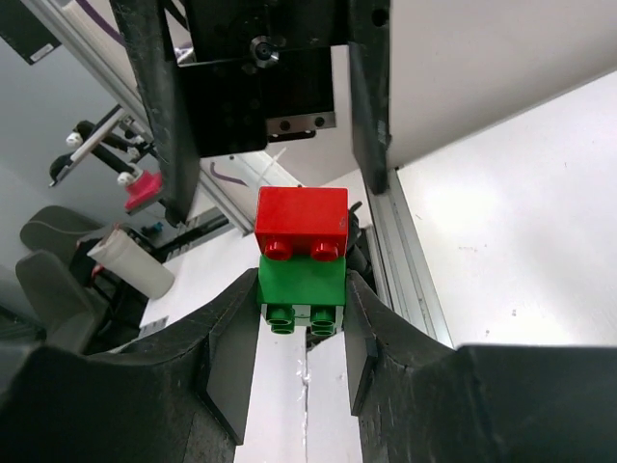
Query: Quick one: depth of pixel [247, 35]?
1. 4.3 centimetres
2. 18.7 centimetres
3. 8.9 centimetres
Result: 2
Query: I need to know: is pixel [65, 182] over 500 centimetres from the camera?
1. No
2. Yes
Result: 1
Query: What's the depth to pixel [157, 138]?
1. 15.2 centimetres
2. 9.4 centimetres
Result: 1
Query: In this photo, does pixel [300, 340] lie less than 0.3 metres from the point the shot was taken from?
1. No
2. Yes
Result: 1
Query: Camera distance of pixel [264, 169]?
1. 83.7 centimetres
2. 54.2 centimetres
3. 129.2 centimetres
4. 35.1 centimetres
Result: 2
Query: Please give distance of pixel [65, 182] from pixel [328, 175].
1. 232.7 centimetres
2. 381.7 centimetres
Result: 1
